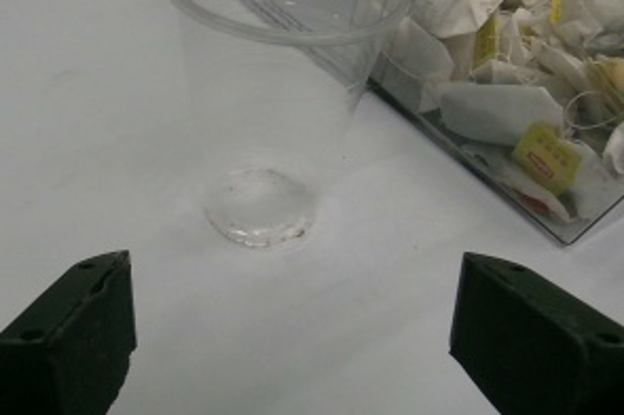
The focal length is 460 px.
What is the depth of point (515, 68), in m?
0.20
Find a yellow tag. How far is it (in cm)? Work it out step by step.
Location: (544, 155)
Opposite edges: (525, 135), (571, 181)
Apparent size = √((571 − 525)² + (181 − 135)²) = 65 px
Real size ≈ 2.7 cm
Depth = focal length × real size ÷ apparent size = 460 × 2.7 ÷ 65 = 19.1 cm
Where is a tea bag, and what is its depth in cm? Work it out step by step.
Location: (491, 111)
Opposite edges: (441, 112), (562, 117)
Apparent size = √((562 − 441)² + (117 − 112)²) = 121 px
Real size ≈ 5.5 cm
Depth = focal length × real size ÷ apparent size = 460 × 5.5 ÷ 121 = 20.9 cm
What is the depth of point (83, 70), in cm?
26.1
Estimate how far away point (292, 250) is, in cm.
19.2
